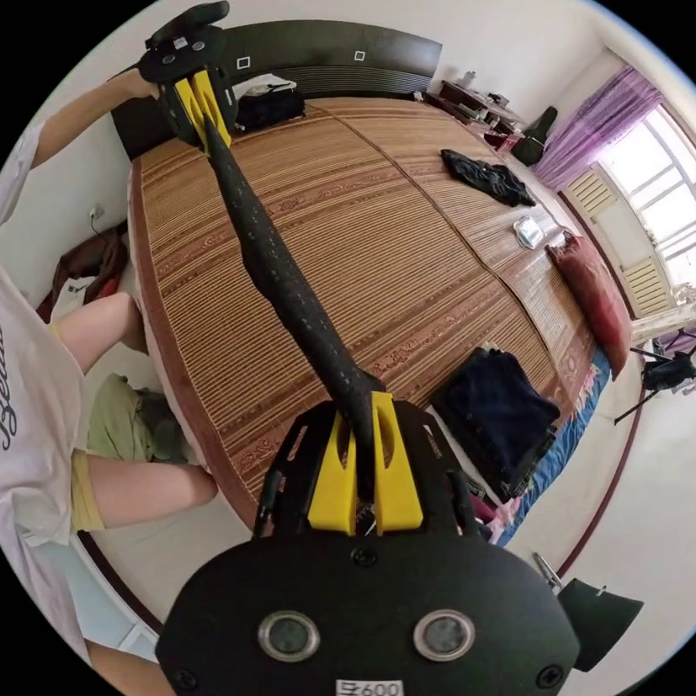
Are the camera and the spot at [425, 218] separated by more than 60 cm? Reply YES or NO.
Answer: YES
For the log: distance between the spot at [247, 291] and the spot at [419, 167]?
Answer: That's roughly 95.7 cm.
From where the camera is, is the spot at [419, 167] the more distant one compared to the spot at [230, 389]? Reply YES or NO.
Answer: YES
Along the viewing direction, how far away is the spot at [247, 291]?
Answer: Estimated at 65.2 cm.
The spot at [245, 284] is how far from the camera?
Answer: It's roughly 65.7 cm from the lens.
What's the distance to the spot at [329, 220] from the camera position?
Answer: Roughly 75.6 cm from the viewpoint.
